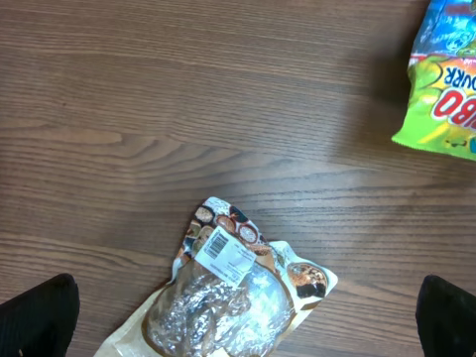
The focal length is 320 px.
the white barcode sticker approach depth from fingertips:
0.17 m
the snack pouch near <243, 292> approach-axis distance ahead of gripper:
0.15 m
the white barcode sticker left/right from fingers:
0.02 m left
